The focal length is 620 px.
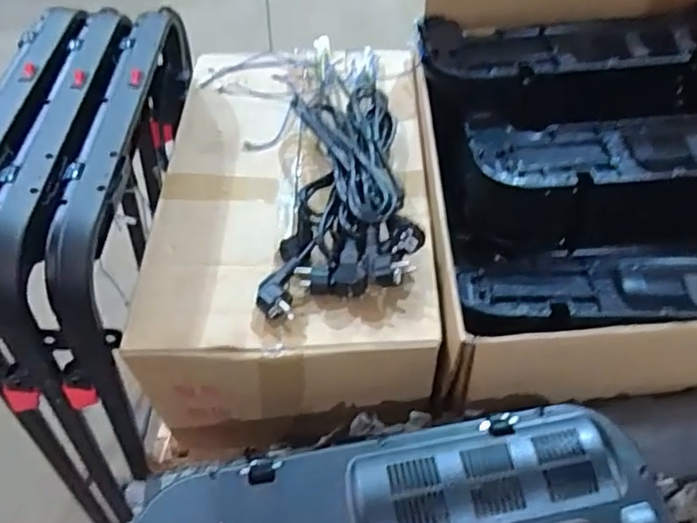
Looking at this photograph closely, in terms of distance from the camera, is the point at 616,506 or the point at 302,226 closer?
the point at 616,506

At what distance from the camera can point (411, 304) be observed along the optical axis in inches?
26.96

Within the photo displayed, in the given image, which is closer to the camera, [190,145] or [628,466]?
[628,466]

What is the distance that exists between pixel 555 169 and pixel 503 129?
11.0 centimetres

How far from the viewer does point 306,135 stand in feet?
2.914

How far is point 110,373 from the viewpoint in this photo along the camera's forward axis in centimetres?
70.7

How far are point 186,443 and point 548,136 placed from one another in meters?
0.628

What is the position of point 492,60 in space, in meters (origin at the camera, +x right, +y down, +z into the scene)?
(0.202, -0.282, 0.858)

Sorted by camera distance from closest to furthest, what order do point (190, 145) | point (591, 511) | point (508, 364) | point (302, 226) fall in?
point (591, 511)
point (508, 364)
point (302, 226)
point (190, 145)

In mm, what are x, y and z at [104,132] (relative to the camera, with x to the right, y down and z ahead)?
(-261, -138, 677)

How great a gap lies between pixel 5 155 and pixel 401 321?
45.5 centimetres

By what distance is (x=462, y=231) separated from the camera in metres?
0.857

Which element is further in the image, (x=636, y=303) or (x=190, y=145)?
(x=190, y=145)

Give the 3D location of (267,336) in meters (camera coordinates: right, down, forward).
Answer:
(-0.087, 0.080, 0.666)

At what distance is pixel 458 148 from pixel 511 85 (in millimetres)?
113

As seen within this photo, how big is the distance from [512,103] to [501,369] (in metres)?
0.408

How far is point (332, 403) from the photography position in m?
0.738

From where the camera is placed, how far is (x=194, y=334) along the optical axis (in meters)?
0.673

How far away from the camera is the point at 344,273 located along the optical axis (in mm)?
670

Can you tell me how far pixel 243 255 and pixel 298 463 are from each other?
0.873 ft

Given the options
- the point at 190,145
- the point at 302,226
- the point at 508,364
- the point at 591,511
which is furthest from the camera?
the point at 190,145

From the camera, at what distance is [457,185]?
2.886ft

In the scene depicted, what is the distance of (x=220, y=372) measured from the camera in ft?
2.230
